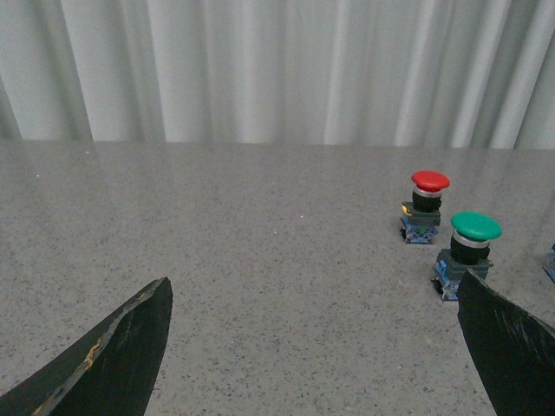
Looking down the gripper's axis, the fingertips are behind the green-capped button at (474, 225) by 16.5 centimetres.
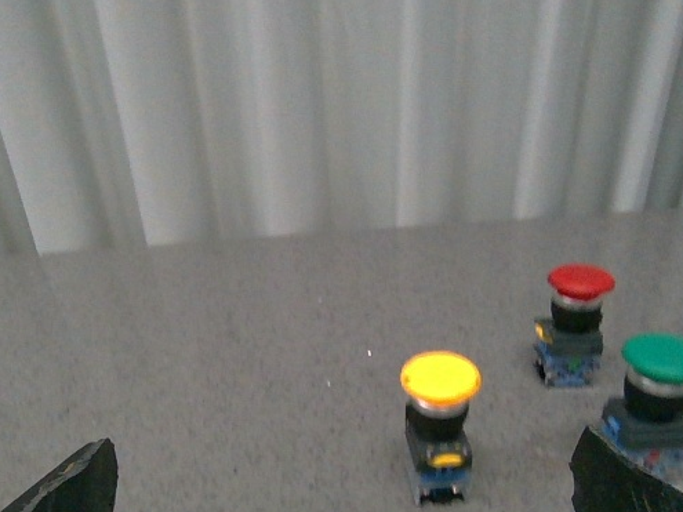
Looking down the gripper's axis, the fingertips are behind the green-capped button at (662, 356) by 15.0 centimetres.
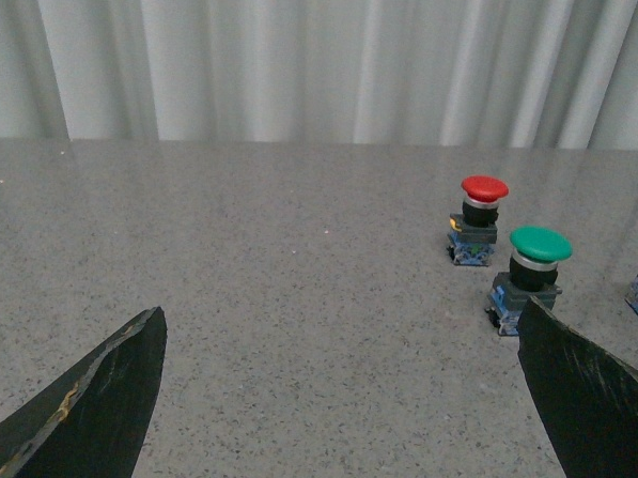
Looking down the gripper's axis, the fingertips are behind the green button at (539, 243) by 16.5 centimetres.
